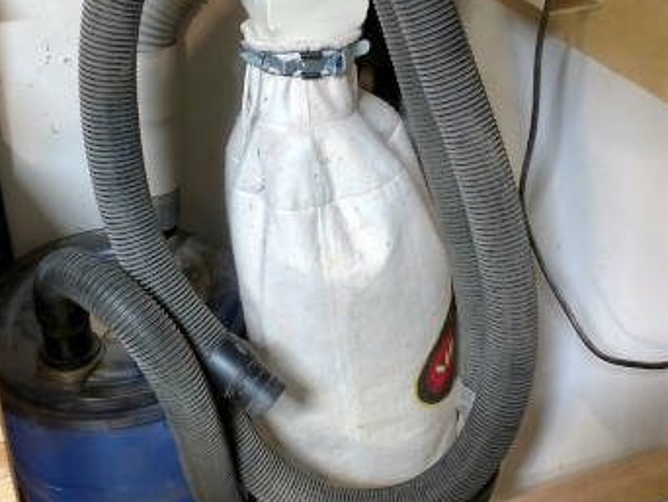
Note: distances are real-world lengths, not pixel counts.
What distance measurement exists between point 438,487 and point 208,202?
0.57 meters

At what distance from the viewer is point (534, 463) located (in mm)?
1386

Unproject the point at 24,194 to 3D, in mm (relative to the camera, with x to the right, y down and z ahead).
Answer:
(-441, -81, 1333)

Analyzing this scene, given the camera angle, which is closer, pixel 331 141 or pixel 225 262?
pixel 331 141

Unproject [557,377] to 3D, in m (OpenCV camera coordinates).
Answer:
(0.30, 0.17, 1.28)

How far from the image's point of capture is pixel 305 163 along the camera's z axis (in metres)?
0.99

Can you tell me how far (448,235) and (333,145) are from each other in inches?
7.1

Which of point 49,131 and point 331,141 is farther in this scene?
point 49,131

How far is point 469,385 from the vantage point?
1.18 meters

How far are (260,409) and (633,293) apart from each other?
17.1 inches

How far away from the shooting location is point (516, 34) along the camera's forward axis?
1.12m

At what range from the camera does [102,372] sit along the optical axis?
3.68 ft

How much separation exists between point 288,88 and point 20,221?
56cm

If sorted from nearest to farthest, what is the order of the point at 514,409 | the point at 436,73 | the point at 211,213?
the point at 436,73
the point at 514,409
the point at 211,213

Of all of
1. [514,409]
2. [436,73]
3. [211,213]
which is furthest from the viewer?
[211,213]

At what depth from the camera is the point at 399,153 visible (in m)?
1.06

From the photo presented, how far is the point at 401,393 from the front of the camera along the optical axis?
1.13m

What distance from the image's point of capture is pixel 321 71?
98 centimetres

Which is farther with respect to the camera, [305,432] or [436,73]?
[305,432]

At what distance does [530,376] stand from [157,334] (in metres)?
0.42

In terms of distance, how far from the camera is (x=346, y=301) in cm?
103

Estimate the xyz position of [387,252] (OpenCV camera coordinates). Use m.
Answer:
(0.06, 0.00, 1.02)

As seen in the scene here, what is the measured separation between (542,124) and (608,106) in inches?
4.9
